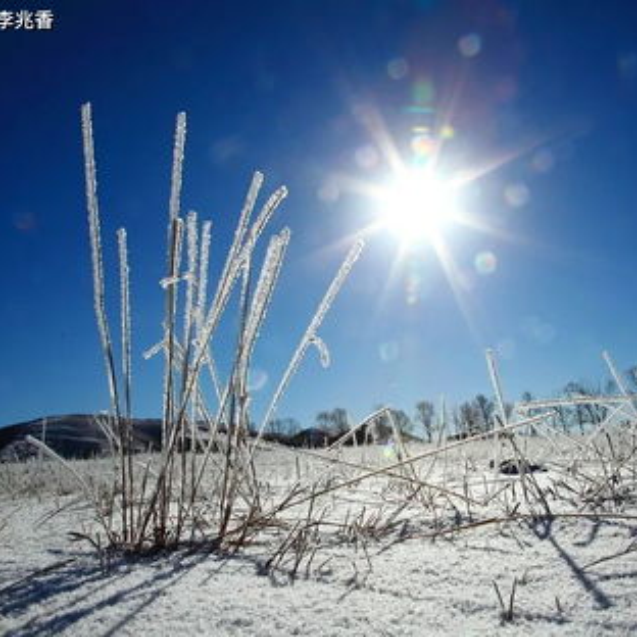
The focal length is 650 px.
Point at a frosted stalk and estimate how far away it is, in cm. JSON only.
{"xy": [99, 246], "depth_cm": 45.2}
